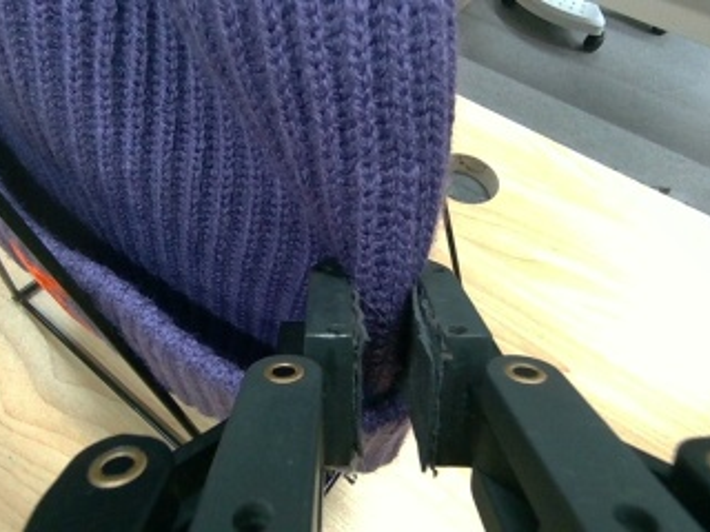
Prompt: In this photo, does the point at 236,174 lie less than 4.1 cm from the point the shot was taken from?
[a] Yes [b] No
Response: [b]

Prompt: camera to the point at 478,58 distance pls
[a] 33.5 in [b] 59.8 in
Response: [b]

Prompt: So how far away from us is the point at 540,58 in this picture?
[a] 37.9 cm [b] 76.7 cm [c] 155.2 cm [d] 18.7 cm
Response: [c]

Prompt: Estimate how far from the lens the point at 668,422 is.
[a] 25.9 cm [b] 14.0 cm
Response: [a]

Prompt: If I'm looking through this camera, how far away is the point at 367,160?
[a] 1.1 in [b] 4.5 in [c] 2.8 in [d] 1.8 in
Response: [c]

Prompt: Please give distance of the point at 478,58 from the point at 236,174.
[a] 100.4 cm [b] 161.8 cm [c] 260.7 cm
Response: [b]

